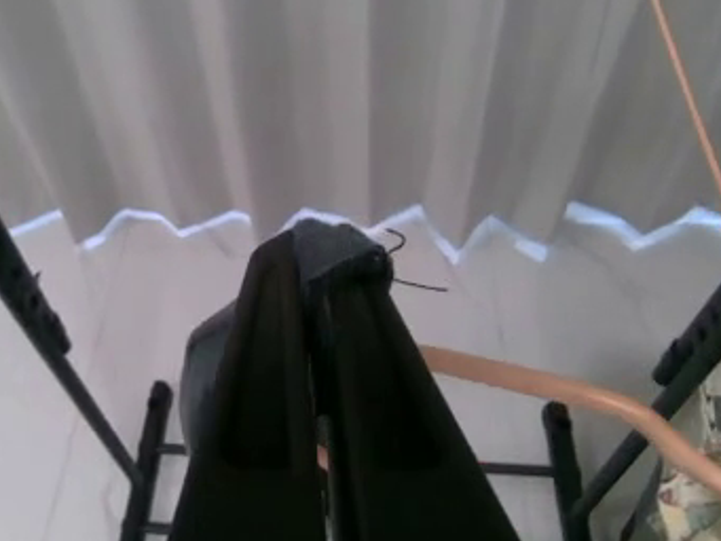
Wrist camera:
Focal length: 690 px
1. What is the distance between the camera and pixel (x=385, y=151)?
1.34 m
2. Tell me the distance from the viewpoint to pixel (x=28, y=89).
1.18 m
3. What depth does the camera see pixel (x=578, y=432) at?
1.25 m
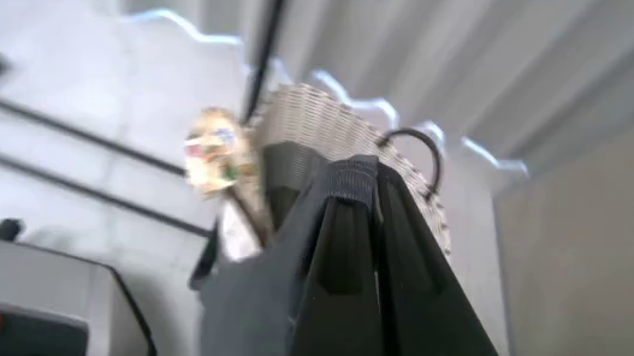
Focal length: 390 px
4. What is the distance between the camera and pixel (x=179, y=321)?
0.87 m
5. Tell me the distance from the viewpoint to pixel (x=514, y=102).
1.25 m
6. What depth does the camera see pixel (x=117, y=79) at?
1.15 m
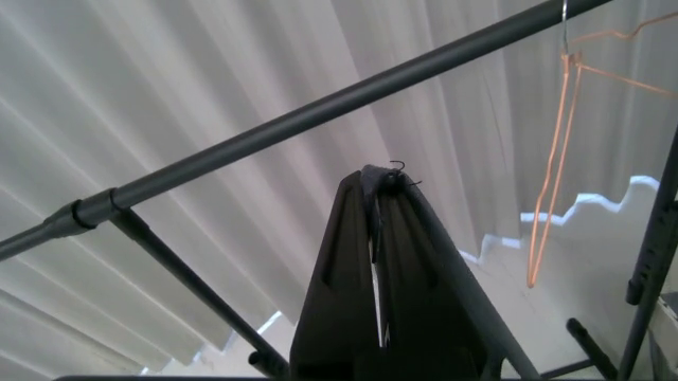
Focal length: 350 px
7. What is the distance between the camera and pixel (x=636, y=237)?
1.23 m
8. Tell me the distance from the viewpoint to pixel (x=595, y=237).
1.28 m
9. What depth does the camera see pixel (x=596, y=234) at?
1.29 m
